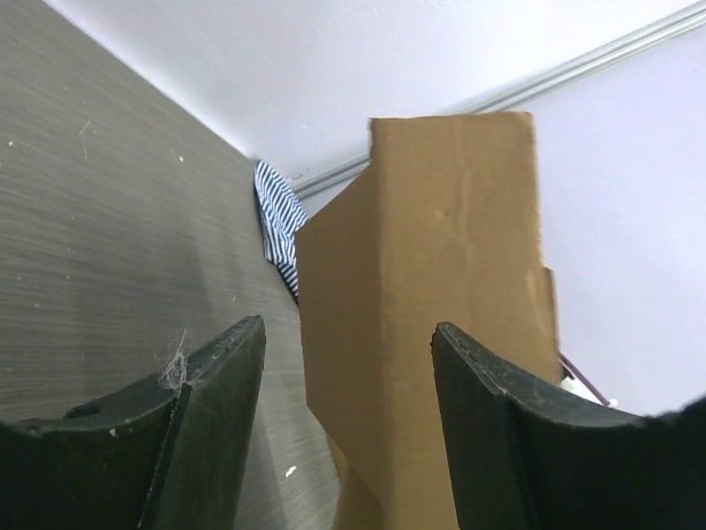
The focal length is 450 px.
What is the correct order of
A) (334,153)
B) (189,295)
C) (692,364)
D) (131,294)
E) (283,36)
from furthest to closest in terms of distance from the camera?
1. (334,153)
2. (692,364)
3. (283,36)
4. (189,295)
5. (131,294)

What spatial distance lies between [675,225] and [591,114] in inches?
10.75

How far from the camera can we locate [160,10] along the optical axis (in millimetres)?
567

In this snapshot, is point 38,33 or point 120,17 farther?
point 120,17

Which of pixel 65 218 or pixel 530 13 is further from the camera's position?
pixel 530 13

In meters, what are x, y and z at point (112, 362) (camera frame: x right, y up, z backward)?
(-0.215, -0.087, -0.399)

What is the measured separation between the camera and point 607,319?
2.666ft

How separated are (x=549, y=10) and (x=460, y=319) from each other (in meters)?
0.839

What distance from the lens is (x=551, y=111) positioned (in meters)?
0.941

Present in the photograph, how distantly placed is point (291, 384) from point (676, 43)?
99.2 cm

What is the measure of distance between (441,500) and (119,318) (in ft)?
1.215

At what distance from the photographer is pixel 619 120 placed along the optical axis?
891 mm

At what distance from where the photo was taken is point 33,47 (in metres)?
0.451

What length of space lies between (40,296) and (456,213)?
1.152ft

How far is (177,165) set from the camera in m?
0.623

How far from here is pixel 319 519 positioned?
2.044 ft

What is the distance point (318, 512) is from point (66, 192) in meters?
0.514

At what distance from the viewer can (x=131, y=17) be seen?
564 mm

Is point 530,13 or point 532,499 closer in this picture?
point 532,499

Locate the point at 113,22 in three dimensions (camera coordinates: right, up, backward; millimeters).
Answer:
(-300, 304, -560)

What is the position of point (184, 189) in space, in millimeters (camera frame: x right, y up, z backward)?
(-230, 103, -615)

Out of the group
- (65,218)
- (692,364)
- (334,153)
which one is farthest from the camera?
(334,153)

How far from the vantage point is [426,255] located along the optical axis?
160mm
